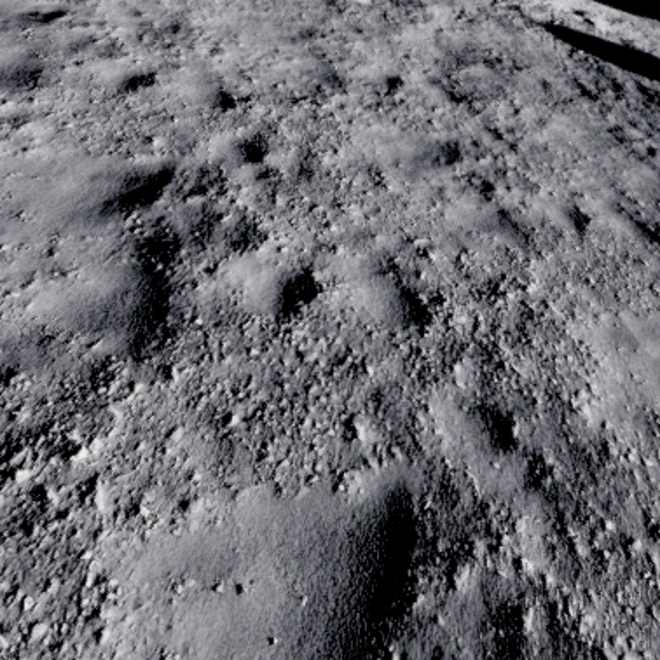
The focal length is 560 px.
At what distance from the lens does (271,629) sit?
3055mm

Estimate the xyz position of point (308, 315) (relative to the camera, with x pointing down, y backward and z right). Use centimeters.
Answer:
(-14, -471, -16)

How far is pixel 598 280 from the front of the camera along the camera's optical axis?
5818 mm

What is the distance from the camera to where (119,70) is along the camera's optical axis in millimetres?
7189

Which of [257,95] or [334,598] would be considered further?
[257,95]

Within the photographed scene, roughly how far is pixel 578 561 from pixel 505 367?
5.22ft

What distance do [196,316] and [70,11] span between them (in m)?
6.23

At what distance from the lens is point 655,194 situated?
786 cm

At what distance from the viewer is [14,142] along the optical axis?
571 cm

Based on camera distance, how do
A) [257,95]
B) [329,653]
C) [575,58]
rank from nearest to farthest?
1. [329,653]
2. [257,95]
3. [575,58]

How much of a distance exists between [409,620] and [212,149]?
5095mm

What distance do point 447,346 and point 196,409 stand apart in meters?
2.06

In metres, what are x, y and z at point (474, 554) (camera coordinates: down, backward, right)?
(1.35, -3.44, 0.89)

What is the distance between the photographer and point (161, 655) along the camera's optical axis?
9.59 ft

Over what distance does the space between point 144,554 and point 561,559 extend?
2447mm

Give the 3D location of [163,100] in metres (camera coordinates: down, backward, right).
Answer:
(-2.83, -6.88, -2.00)

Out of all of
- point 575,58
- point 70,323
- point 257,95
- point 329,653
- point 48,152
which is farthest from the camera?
point 575,58

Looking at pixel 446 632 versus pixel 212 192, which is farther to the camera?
pixel 212 192

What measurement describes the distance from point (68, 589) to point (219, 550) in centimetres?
72

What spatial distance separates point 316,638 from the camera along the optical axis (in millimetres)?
3048

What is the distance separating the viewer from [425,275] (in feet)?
17.5

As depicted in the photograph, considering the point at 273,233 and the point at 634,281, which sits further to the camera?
the point at 634,281

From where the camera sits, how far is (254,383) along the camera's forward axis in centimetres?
414
